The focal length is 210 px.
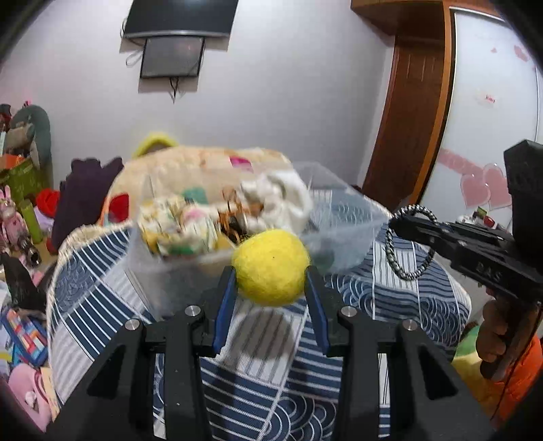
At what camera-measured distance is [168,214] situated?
0.152 metres

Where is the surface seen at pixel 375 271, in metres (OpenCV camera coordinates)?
(0.133, 0.066, 0.240)

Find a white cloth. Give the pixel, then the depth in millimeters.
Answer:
[281, 196], 187 millimeters

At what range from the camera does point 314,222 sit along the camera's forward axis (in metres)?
0.212

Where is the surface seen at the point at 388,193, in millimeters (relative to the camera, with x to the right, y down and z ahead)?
(1266, -285, 2002)

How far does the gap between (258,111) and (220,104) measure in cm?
30.3

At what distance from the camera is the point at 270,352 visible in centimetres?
15.2

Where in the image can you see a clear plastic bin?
(343, 231)

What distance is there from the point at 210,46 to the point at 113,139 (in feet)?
2.998

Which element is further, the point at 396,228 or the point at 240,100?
the point at 240,100

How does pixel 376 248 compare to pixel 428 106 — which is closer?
pixel 376 248

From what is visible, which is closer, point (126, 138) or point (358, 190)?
point (126, 138)

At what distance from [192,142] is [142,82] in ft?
1.964

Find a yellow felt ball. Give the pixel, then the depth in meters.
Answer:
(270, 267), 0.108 meters

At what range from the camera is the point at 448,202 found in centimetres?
93.4

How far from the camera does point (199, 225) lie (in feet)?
0.474

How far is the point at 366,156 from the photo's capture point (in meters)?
2.213

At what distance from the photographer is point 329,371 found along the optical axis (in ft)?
0.452

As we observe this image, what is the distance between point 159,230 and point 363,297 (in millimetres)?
210

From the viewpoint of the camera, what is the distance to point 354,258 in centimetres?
23.1
